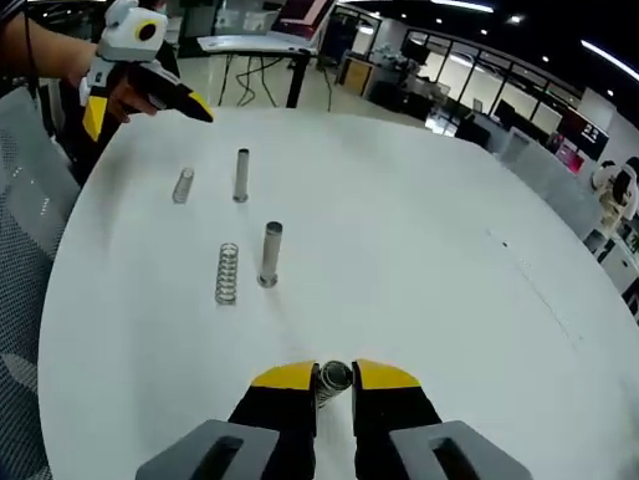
range to the held spring @ x=333, y=376: 11.2 centimetres
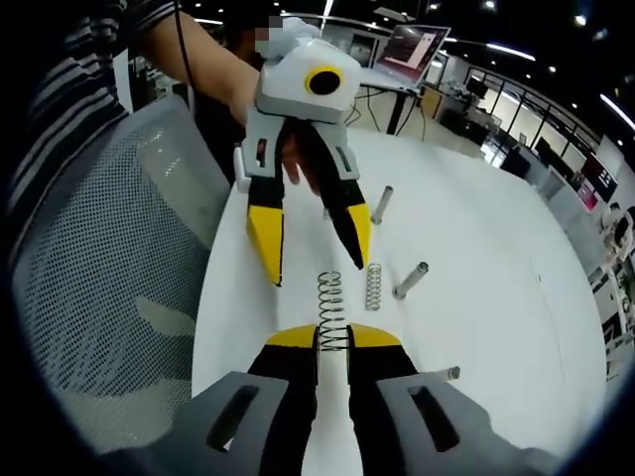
range to the spot at x=236, y=158: 12.8 centimetres
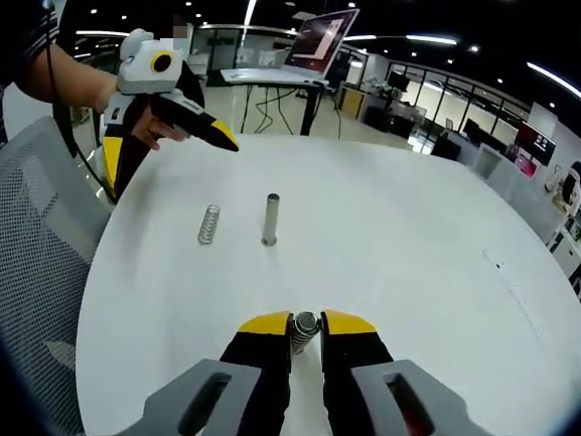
range to the spot at x=350, y=89: 397.2 centimetres
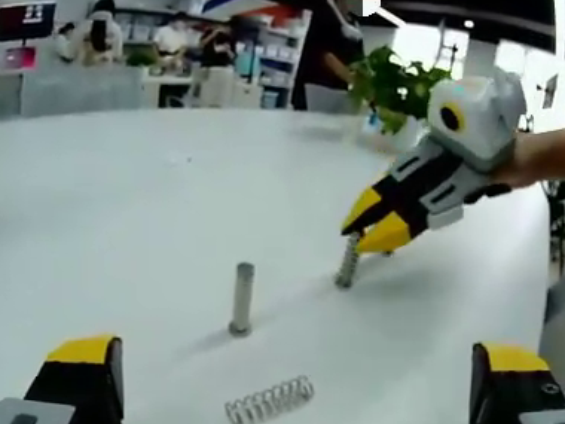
range to the pin @ x=243, y=298: 20.3 centimetres
